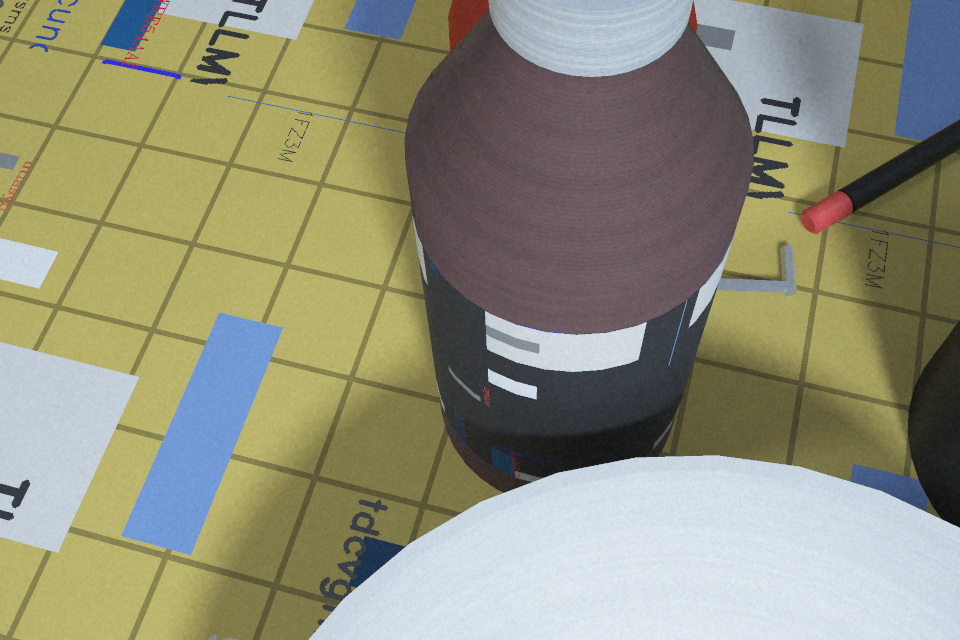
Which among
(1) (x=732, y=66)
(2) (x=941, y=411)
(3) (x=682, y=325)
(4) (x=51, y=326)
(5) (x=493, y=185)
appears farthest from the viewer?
(1) (x=732, y=66)

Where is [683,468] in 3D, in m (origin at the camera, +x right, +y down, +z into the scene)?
(0.040, 0.029, 0.218)

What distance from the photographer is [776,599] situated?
238 mm

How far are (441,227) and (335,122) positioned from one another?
0.519 feet

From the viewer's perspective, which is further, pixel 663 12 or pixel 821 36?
pixel 821 36

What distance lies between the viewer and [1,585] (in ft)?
0.88

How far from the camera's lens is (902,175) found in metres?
0.31

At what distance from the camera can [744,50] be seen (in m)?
0.34

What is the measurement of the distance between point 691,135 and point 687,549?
101 mm

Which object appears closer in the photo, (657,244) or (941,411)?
(657,244)

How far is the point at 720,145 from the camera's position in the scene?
179 mm

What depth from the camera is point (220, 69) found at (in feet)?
1.13

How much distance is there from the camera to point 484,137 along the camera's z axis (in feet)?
0.57

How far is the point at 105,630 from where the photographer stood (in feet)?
0.86

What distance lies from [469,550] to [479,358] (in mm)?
39

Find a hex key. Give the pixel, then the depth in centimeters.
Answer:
[768, 285], 29.8 centimeters

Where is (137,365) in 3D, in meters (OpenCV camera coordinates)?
(-0.091, 0.012, 0.295)
